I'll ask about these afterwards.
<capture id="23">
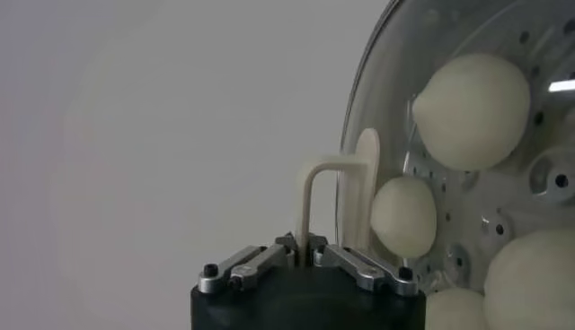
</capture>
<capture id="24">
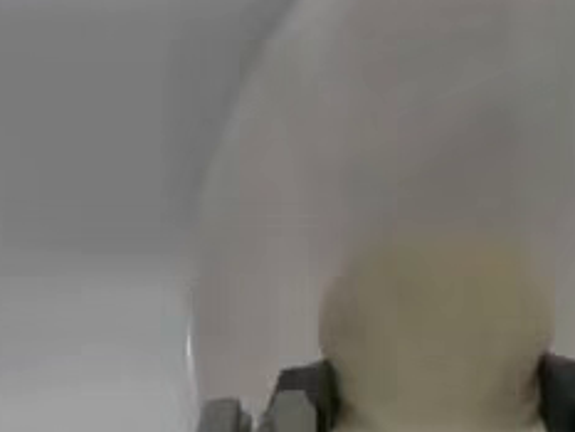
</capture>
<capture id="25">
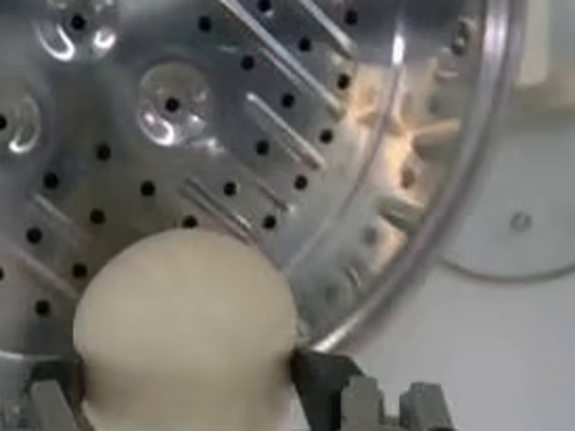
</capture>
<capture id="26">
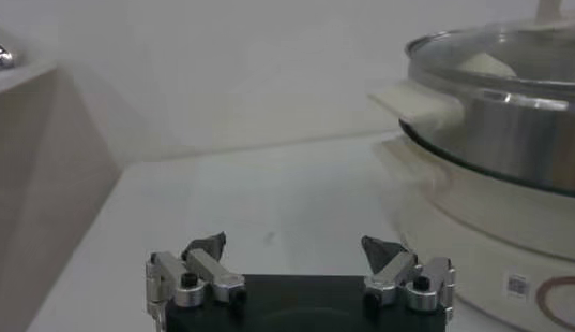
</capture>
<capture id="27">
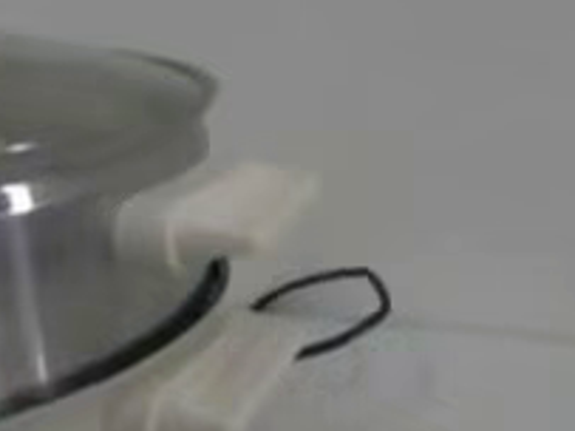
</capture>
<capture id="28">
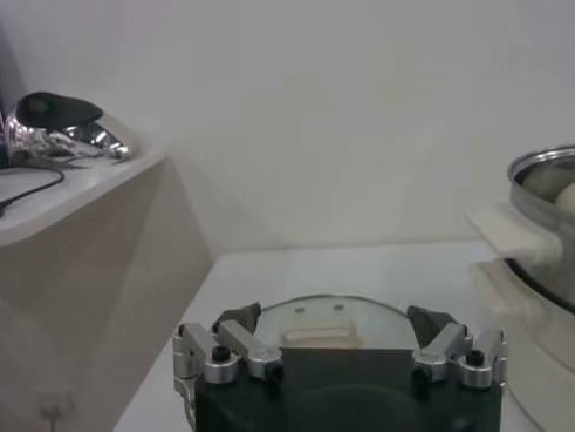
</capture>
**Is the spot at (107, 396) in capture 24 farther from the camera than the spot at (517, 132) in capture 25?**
no

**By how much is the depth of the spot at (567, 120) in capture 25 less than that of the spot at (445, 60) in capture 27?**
11.7 cm

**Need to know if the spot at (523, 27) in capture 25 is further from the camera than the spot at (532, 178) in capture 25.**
no

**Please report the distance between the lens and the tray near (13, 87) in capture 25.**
26.2 cm

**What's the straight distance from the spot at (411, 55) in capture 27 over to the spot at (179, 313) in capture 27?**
36.1 cm

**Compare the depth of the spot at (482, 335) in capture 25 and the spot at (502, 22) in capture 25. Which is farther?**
the spot at (482, 335) in capture 25

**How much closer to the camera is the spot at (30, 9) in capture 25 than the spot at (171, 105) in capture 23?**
22.2 cm

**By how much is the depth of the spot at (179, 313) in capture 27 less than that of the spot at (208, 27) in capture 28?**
26.1 cm

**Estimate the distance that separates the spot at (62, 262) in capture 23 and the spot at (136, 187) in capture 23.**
19.0 cm

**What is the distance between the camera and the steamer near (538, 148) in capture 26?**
23.3 cm

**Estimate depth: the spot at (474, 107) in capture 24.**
23.6 cm

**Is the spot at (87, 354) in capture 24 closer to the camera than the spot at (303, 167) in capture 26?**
yes

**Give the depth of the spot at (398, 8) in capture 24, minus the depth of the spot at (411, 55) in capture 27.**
-42.1 cm

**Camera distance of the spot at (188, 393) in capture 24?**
26.4 cm

